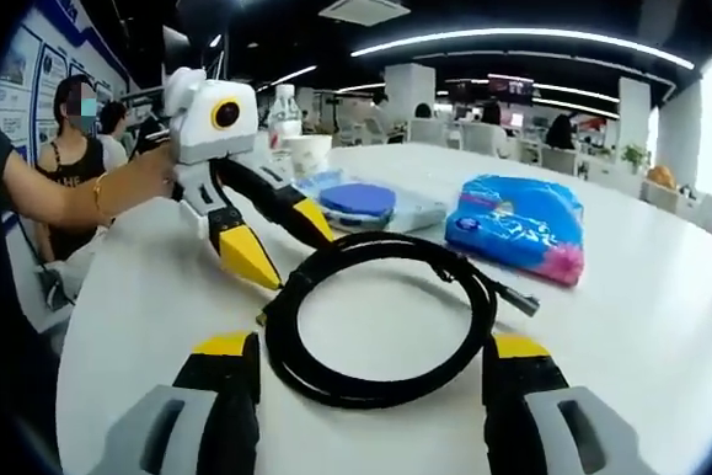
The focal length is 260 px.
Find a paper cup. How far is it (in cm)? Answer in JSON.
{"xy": [310, 149], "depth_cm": 38.1}
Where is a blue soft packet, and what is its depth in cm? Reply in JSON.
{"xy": [520, 223], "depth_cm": 20.2}
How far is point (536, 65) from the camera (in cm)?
353.0
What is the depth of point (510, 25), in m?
2.673
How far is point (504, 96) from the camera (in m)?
2.652
